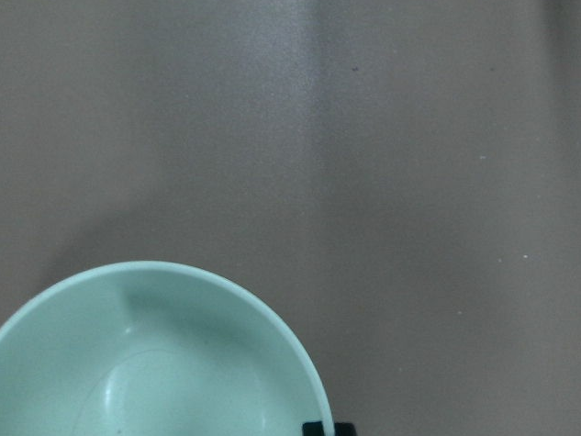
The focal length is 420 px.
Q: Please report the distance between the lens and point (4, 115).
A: ~20.4 centimeters.
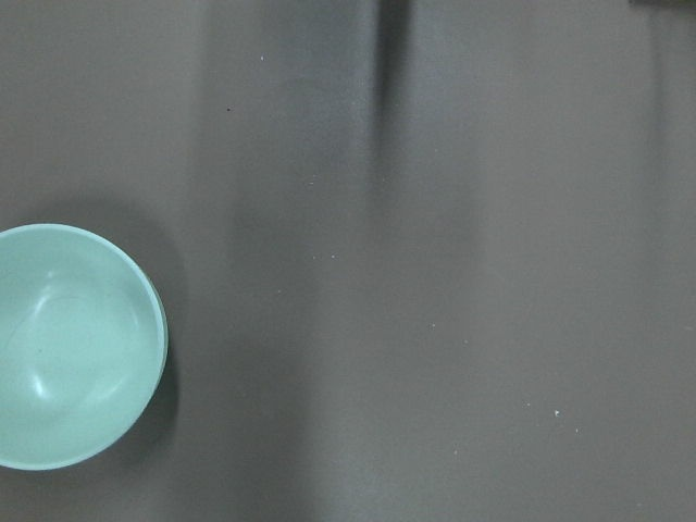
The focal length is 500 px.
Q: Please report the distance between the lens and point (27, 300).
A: ~32.2 centimeters.
